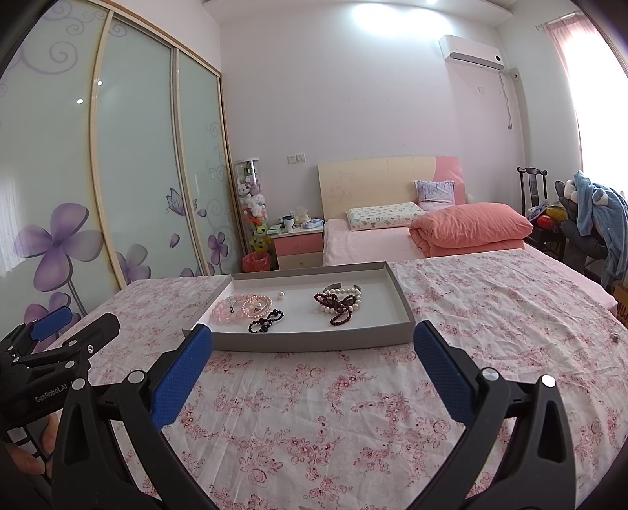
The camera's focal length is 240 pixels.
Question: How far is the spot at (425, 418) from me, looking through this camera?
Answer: ~6.8 in

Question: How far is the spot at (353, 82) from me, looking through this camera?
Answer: ~76.3 in

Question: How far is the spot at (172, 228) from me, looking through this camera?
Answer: ~54.6 in

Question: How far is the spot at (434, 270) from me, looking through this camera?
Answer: ~18.3 in

